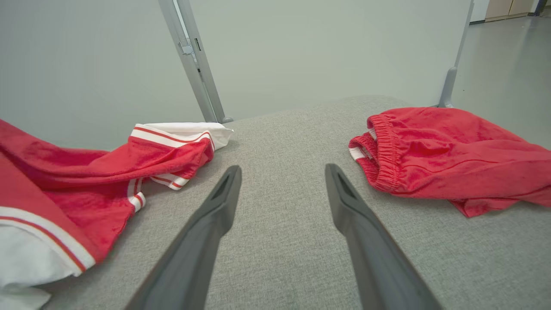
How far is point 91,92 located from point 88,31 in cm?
16.6

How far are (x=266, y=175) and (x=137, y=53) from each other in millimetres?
563

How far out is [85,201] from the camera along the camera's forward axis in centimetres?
22.9

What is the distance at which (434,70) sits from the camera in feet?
2.632

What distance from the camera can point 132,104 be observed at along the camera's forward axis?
633 millimetres

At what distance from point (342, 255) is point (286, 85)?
24.10 inches

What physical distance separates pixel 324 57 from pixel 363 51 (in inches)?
5.47

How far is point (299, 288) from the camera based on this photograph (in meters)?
0.158

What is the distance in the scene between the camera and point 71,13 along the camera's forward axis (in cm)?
48.7

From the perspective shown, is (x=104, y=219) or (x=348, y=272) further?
(x=104, y=219)

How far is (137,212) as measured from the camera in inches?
9.49

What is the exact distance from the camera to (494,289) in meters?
0.139

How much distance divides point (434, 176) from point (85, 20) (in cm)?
77.6

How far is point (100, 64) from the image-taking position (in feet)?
1.840

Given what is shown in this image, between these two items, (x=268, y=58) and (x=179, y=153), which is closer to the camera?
(x=179, y=153)

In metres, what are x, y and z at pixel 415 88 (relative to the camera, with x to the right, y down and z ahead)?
(0.567, -0.266, 0.827)

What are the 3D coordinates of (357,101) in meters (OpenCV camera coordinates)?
(0.162, -0.103, 0.405)

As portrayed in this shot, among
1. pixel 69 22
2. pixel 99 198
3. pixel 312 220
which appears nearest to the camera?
pixel 312 220

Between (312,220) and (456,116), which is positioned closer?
(312,220)

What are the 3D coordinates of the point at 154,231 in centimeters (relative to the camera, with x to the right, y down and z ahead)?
(-12.3, 7.9, 21.7)

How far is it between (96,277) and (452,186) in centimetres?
32.9

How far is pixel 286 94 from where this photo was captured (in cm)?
71.7

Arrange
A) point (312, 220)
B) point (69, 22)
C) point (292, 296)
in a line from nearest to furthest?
point (292, 296) < point (312, 220) < point (69, 22)
